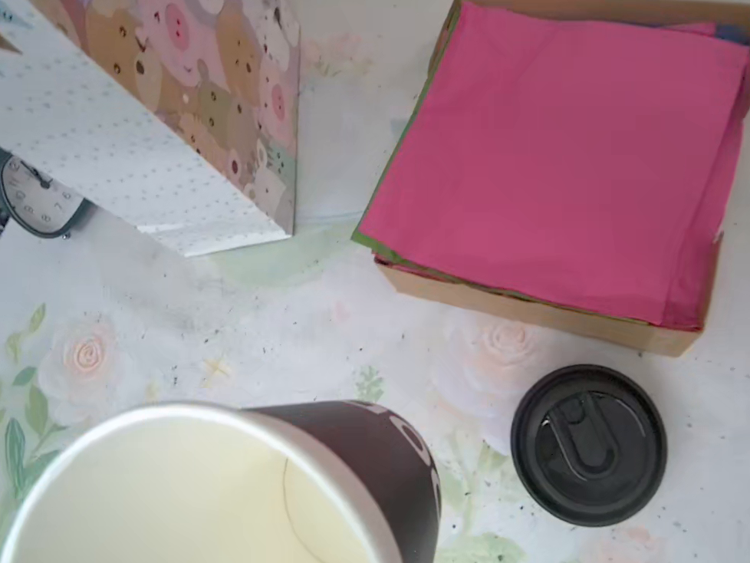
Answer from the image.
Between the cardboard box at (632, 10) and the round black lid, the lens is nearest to the round black lid.
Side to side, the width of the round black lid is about nine centimetres.
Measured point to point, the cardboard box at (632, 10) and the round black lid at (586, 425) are twenty-seven centimetres apart.
